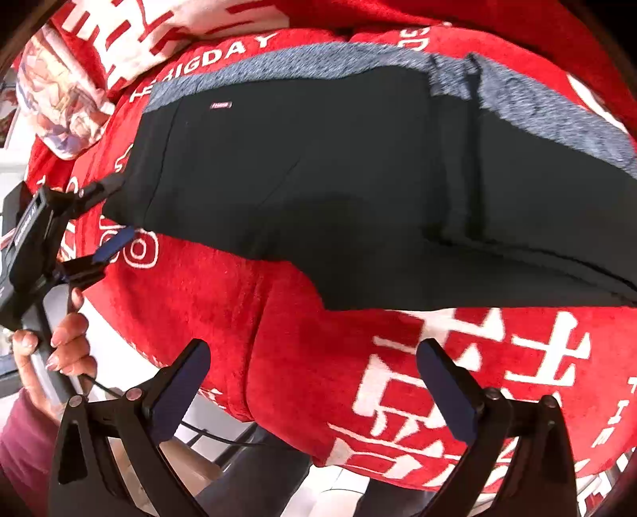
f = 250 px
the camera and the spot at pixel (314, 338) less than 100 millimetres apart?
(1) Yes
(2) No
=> (2)
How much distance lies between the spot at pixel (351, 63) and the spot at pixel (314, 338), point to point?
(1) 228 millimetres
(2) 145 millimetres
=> (1)
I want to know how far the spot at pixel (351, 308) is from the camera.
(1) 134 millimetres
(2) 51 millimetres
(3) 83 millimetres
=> (1)
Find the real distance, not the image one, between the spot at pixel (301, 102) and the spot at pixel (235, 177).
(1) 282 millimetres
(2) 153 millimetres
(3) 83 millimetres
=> (3)
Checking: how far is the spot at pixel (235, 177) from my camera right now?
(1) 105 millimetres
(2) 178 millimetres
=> (2)
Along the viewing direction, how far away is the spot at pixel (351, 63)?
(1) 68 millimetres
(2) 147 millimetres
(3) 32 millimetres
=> (2)
